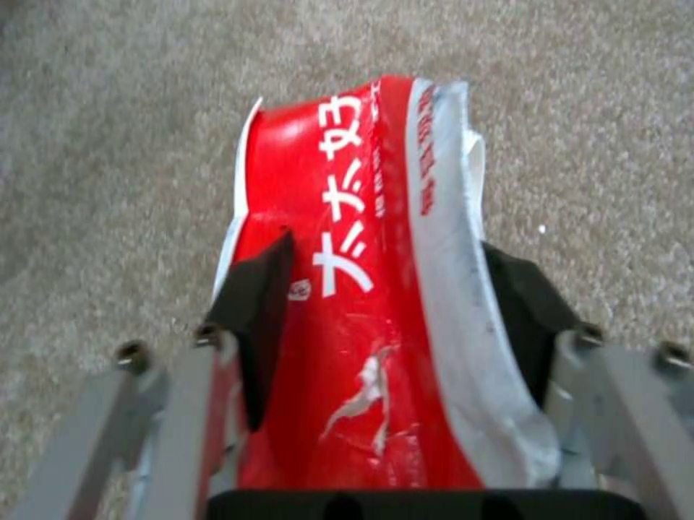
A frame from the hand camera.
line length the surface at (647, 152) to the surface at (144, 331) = 23 centimeters
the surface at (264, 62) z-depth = 19 centimeters
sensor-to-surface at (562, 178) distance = 16 centimeters
